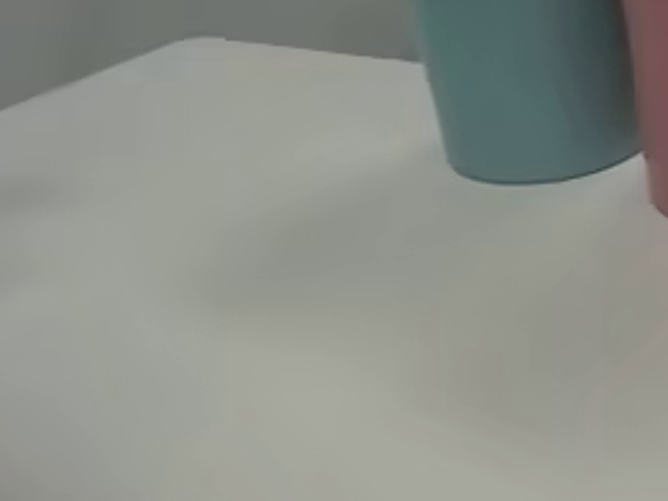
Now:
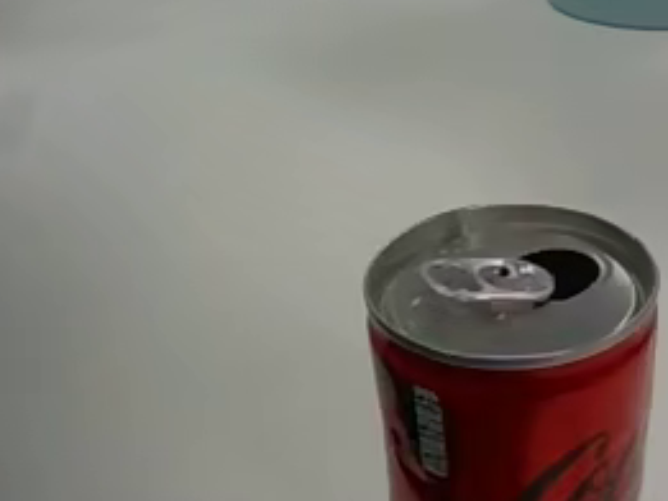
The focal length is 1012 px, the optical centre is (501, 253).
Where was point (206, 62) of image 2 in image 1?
[121, 290]
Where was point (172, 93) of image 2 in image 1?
[90, 334]
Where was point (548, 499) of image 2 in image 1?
out of view
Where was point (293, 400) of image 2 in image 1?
out of view
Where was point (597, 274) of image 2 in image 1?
out of view
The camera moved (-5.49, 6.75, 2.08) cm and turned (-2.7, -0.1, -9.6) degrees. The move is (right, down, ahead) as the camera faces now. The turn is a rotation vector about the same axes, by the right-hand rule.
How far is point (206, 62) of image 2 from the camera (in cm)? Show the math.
Match in image 1: (121, 290)
Lens distortion: small
With the camera's turn undone = (121, 290) rotated by (2.7, 0.1, 9.6) degrees = (126, 179)
Disparity in y = 179 - 62 = 117 px
Pixels from centre = 179 - 253 = -74 px
Depth = (focal length × move down - pixels from centre × move ahead) / disparity = (1012 × 6.75 - (-74) × 2.08) / 117 = (6831 - (-153.92)) / 117 = 6984.92 / 117 = 59.7 cm
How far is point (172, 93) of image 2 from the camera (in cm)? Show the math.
Match in image 1: (90, 334)
Lens distortion: small
With the camera's turn undone = (90, 334) rotated by (2.7, 0.1, 9.6) degrees = (89, 217)
Disparity in y = 217 - 93 = 124 px
Pixels from centre = 217 - 253 = -36 px
Depth = (focal length × move down - pixels from centre × move ahead) / disparity = (1012 × 6.75 - (-36) × 2.08) / 124 = (6831 - (-74.88)) / 124 = 6905.88 / 124 = 55.7 cm
